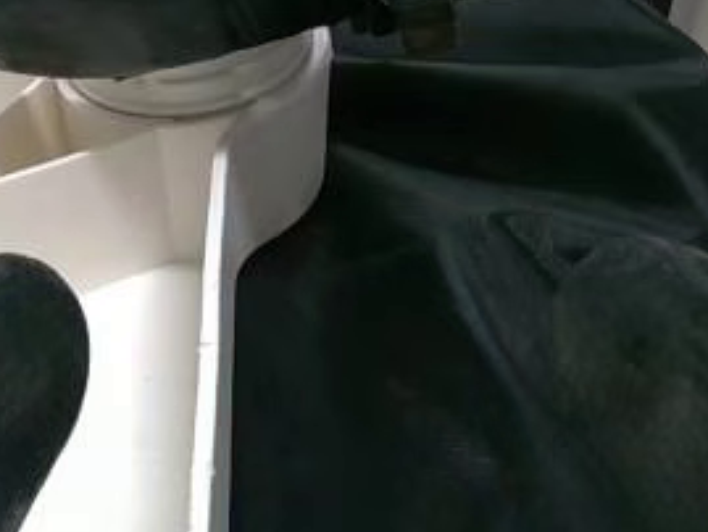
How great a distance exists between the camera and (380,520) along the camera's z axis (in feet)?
0.55

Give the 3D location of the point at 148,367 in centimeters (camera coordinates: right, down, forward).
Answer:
(-3.5, 1.7, 18.1)

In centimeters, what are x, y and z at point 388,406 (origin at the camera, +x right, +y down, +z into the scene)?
(0.6, 2.4, 18.5)

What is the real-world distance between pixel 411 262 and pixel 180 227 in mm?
47

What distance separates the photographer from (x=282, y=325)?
197mm

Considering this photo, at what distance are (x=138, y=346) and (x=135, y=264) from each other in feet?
0.07

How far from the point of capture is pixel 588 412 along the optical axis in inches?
3.84

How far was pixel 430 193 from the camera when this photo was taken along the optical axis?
232mm

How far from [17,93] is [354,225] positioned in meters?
0.08

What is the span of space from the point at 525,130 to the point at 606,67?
0.03 metres

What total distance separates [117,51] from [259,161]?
3.8cm

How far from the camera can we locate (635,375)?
8.8 centimetres

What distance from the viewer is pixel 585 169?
0.777 ft

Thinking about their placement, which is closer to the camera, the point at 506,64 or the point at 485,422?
the point at 485,422

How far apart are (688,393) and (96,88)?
139mm

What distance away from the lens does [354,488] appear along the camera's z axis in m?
0.17

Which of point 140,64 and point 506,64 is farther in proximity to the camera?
point 506,64

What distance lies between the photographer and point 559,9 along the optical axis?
0.28 meters

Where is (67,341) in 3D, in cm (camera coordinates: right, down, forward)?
(-2.6, 0.7, 9.4)

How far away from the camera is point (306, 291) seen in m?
0.21

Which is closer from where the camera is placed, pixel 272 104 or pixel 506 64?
pixel 272 104
